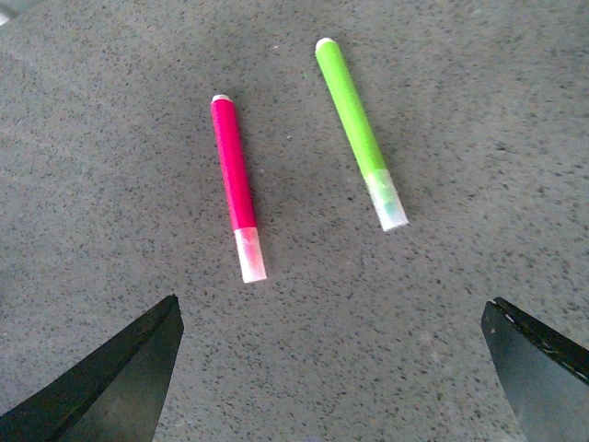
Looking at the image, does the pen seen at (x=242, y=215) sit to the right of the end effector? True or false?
false
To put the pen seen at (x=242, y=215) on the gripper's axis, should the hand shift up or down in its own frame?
down
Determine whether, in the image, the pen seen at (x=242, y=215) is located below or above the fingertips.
above
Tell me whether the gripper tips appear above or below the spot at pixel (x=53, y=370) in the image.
above
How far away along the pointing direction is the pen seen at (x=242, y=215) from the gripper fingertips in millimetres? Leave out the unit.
134
